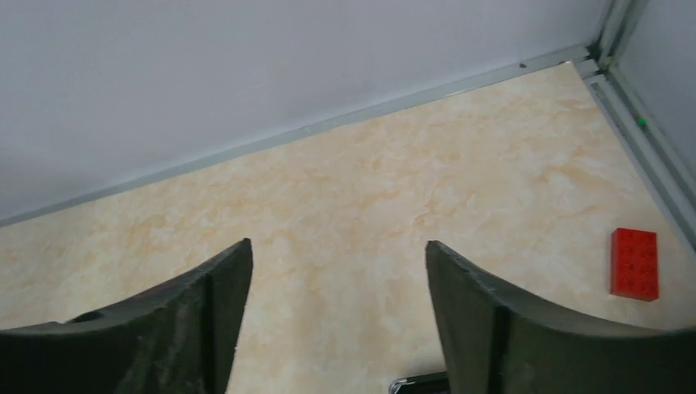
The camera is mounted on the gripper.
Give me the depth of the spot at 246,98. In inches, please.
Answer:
20 inches.
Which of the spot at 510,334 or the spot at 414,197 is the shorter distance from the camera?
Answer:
The spot at 510,334.
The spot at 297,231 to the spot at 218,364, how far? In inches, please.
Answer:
15 inches.
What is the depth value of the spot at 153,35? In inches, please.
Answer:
16 inches.
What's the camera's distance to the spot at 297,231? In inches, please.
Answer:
19 inches.
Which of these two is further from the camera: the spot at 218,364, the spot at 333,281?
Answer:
The spot at 333,281.
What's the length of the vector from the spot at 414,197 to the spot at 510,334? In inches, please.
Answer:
15 inches.
